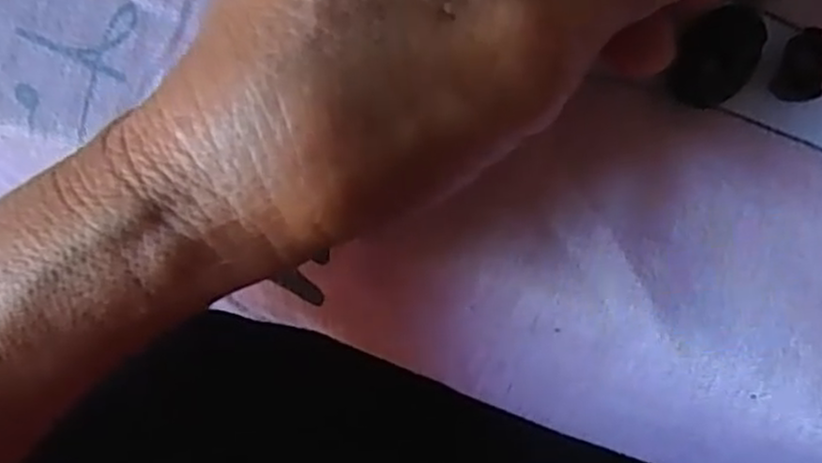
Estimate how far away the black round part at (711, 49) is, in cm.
17.2
